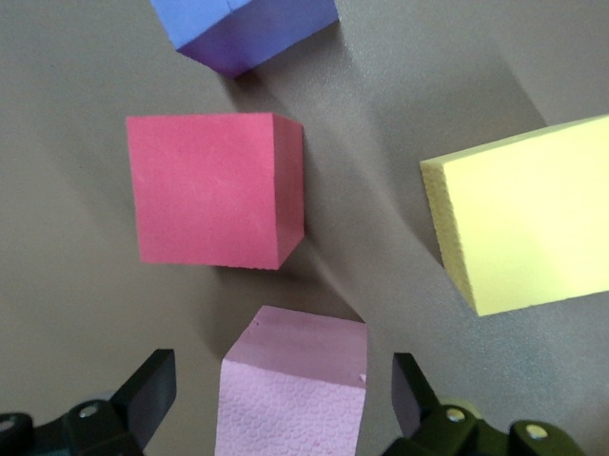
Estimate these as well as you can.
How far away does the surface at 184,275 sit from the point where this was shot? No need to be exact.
About 22 cm

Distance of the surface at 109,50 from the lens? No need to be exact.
About 20 cm

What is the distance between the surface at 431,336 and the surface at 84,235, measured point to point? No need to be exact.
About 21 cm

